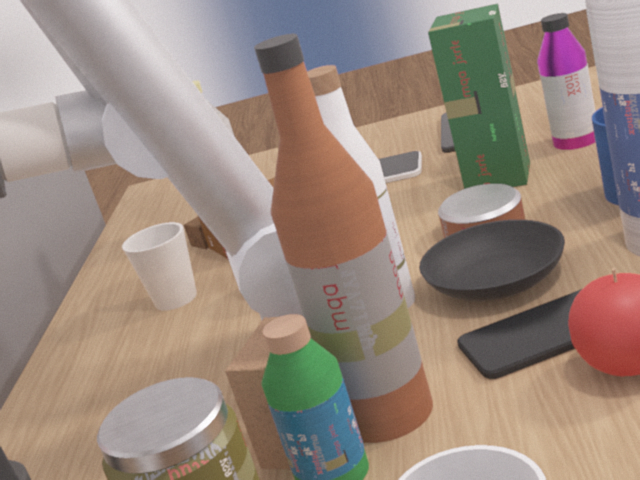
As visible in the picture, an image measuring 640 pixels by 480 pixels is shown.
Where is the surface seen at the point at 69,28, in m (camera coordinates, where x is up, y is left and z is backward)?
(0.149, 0.177, -0.695)

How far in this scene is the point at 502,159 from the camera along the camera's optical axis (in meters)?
1.085

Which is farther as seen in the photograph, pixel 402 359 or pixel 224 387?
pixel 224 387

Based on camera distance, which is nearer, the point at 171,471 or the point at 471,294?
the point at 171,471

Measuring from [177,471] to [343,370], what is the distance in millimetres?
182

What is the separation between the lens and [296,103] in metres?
0.654

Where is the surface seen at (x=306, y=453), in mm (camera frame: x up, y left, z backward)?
(-147, 9, -679)

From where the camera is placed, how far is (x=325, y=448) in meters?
0.677

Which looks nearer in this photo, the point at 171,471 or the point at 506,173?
the point at 171,471

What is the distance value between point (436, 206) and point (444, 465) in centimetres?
58.7

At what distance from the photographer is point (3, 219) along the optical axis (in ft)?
3.916

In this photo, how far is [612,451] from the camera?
0.656 metres

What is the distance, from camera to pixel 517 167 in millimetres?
1085

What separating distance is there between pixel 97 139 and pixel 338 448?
294 millimetres

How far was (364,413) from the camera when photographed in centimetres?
72.6

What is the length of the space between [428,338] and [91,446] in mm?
303

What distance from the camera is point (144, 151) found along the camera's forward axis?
752mm
